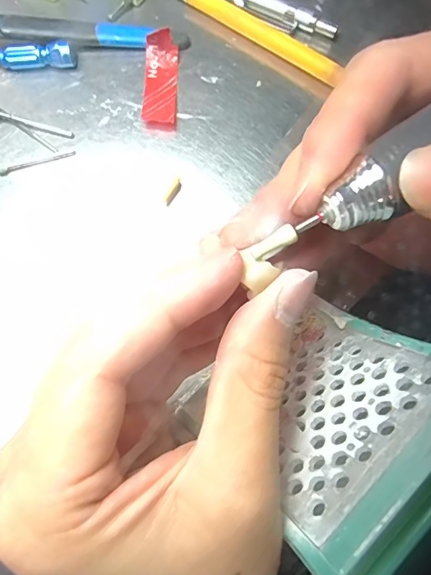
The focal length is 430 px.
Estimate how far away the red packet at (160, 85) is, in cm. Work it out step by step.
Edges: (164, 28), (158, 129)
Actual size ≈ 4.8 cm
Size in pixels = √((164 - 158)² + (129 - 28)²) = 101 px
Distance from the camera = focal length · actual size / size in pixels = 430 · 4.8 / 101 = 20.4 cm
